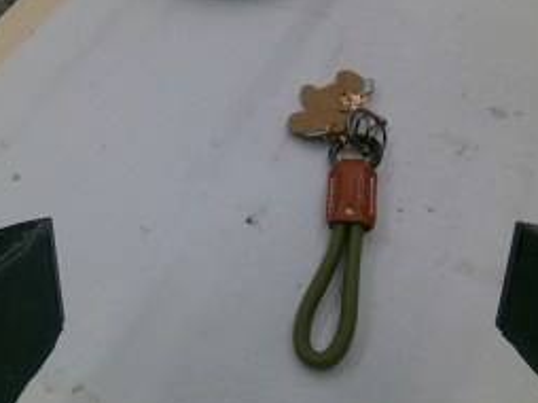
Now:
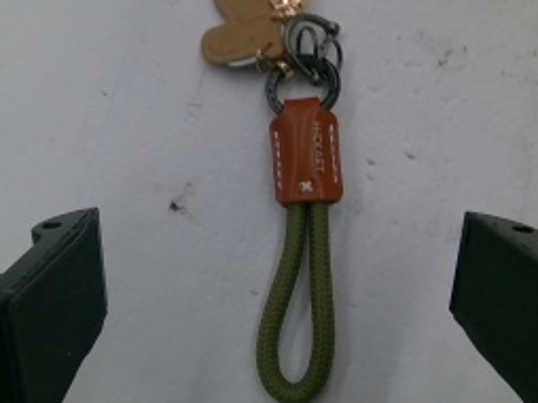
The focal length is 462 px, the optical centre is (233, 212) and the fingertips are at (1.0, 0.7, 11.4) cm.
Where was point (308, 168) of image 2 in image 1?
[352, 200]
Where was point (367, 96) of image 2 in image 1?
[402, 168]
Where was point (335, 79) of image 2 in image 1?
[379, 151]
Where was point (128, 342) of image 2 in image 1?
[196, 309]
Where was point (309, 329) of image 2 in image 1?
[337, 316]
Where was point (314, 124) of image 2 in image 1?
[360, 173]
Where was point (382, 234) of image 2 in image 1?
[402, 259]
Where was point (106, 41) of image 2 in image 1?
[222, 113]
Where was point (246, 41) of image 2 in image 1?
[319, 122]
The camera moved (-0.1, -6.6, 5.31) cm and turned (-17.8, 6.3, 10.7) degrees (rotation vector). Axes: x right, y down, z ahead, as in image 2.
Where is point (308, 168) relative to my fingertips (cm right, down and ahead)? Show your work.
Match in image 1: (352, 200)
Lens distortion: small
Without the rotation = (352, 200) rotated by (17.8, -6.3, -10.7) degrees = (287, 34)
Shift in y = 34 - 168 = -134 px
Pixels from centre = 34 - 212 = -178 px
Depth = (focal length · move down - pixels from centre · move ahead) / shift = (462 · (-6.6) - (-178) · 5.31) / (-134) = (-3049.2 - (-945.18)) / (-134) = -2104.02 / (-134) = 15.7 cm
Right of the camera = (x - centre x) · depth / focal length = (308 - 233) · 15.7 / 462 = 2.5 cm
Down from the camera = (y - centre y) · depth / focal length = (168 - 212) · 15.7 / 462 = -1.5 cm
From the fingertips = (right, down, depth) - fingertips = (2.5, -1.5, 15.7) - (1.0, 0.7, 11.4) = (1.5, -2.2, 4.3) cm
Would closing now pinch that exact spot? no
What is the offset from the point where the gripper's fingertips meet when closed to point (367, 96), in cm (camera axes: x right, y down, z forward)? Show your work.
Match in image 1: (402, 168)
Lens distortion: small
Without the rotation = (402, 168) rotated by (17.8, -6.3, -10.7) degrees = (333, -10)
Shift in y = -10 - 96 = -106 px
Pixels from centre = -10 - 212 = -222 px
Depth = (focal length · move down - pixels from centre · move ahead) / shift = (462 · (-6.6) - (-222) · 5.31) / (-106) = (-3049.2 - (-1178.82)) / (-106) = -1870.38 / (-106) = 17.6 cm
Right of the camera = (x - centre x) · depth / focal length = (367 - 233) · 17.6 / 462 = 5.1 cm
Down from the camera = (y - centre y) · depth / focal length = (96 - 212) · 17.6 / 462 = -4.4 cm
From the fingertips = (right, down, depth) - fingertips = (5.1, -4.4, 17.6) - (1.0, 0.7, 11.4) = (4.1, -5.1, 6.2) cm
Would closing now pinch that exact spot? no
